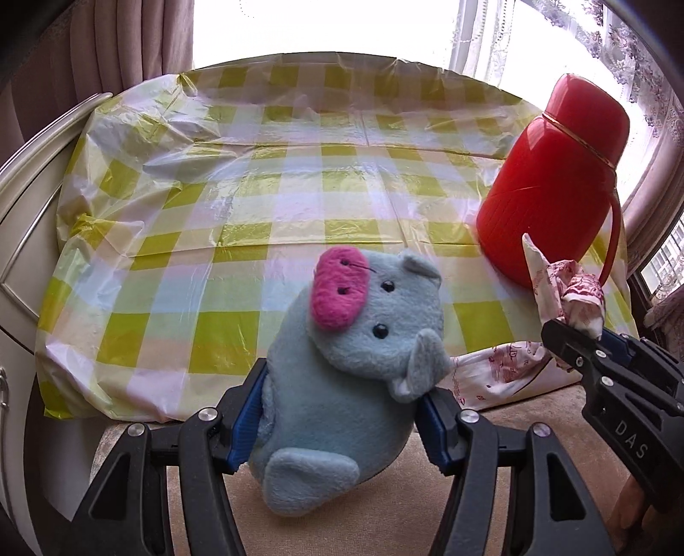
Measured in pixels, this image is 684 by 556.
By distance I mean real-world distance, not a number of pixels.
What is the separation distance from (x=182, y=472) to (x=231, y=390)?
0.141 ft

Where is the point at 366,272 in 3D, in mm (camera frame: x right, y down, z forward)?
(11, -8, 100)

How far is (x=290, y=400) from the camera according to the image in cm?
8.9

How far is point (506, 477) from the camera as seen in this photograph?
134 millimetres

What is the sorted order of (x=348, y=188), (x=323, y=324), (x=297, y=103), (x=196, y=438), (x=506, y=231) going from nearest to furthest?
1. (x=196, y=438)
2. (x=323, y=324)
3. (x=506, y=231)
4. (x=348, y=188)
5. (x=297, y=103)

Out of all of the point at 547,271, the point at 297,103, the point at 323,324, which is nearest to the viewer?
the point at 323,324

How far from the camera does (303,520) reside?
121mm

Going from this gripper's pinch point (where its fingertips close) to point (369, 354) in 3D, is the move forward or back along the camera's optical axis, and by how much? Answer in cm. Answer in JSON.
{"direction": "back", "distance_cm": 4.4}

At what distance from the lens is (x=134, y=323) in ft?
0.64

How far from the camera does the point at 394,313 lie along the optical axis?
0.314 ft

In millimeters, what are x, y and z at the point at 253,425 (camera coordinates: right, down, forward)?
(-31, 48, 85)

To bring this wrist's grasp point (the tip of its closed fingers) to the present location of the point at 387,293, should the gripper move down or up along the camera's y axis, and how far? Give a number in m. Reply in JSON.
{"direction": "up", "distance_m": 0.035}

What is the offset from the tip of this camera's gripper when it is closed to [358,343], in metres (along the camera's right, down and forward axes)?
(0.007, -0.018, -0.042)

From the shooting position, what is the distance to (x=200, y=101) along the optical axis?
1.210ft

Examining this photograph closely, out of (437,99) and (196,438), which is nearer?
(196,438)

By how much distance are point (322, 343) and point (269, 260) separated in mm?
169

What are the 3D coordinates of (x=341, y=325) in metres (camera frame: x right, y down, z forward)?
(0.001, 0.010, 0.088)

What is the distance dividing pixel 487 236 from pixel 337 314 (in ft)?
0.78

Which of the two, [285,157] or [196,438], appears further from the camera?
[285,157]

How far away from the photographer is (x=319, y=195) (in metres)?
0.30

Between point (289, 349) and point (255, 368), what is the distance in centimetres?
1.9

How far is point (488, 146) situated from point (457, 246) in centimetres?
34.3

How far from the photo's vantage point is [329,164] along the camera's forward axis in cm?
35.4

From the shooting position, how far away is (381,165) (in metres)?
0.36

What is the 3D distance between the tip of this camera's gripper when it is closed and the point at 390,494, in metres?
0.10

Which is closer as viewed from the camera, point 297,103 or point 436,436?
point 436,436

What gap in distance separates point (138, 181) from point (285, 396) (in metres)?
0.38
